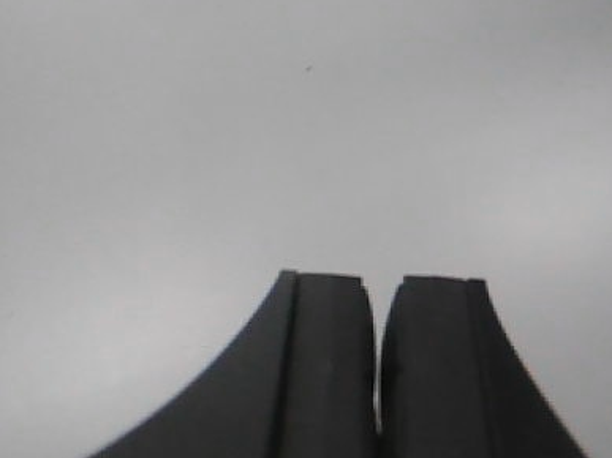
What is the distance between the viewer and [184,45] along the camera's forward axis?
4.047 feet

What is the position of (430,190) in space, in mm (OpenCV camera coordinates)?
(183, -56, 1134)

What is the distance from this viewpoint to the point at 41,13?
5.048ft

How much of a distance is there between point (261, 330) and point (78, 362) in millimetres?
987

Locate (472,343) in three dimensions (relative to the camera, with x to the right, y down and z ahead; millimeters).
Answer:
(21, 14, 99)

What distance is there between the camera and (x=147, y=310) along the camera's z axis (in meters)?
1.084

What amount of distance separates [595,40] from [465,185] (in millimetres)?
289

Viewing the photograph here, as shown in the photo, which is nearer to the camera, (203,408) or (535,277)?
(203,408)

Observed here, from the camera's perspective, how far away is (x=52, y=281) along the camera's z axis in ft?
3.450

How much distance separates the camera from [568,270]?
1.098 metres

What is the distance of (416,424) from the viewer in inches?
3.44

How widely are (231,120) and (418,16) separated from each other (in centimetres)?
38.4

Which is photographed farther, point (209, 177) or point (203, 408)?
point (209, 177)

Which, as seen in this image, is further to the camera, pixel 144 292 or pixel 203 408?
pixel 144 292

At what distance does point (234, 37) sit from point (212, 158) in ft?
1.002

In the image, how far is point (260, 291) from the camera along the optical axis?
4.890 feet

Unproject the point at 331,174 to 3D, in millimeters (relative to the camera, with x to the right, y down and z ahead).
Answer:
(37, -81, 1150)

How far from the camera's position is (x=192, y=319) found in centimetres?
110.7

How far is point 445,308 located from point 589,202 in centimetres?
109.7

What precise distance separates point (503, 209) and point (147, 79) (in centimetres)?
56.0

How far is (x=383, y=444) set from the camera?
87mm
